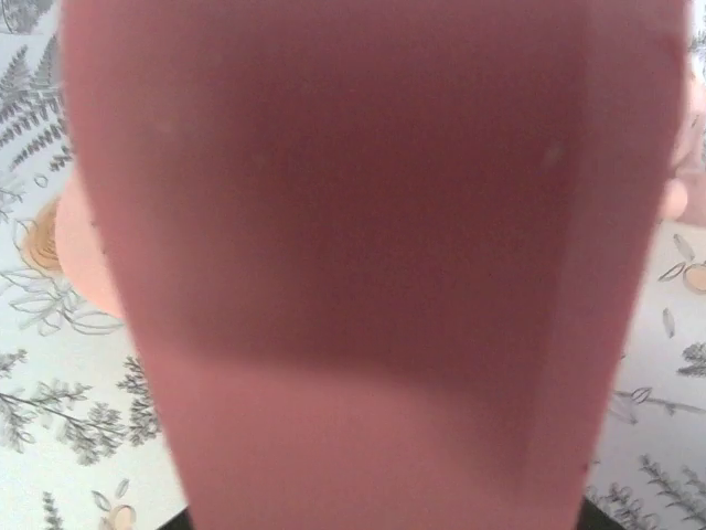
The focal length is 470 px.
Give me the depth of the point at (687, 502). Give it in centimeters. 11.4
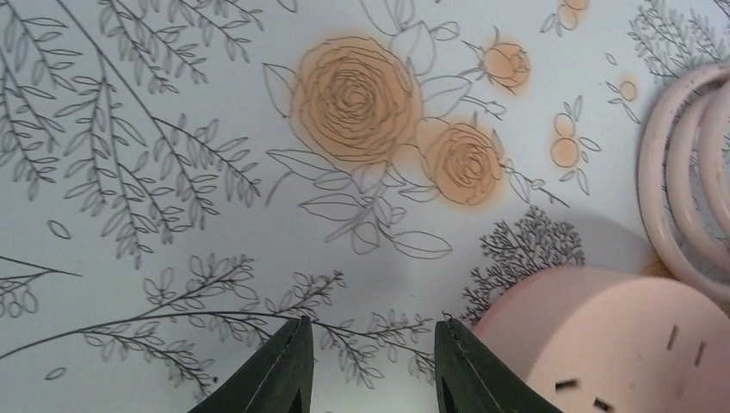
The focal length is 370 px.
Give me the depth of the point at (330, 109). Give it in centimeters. 11.0
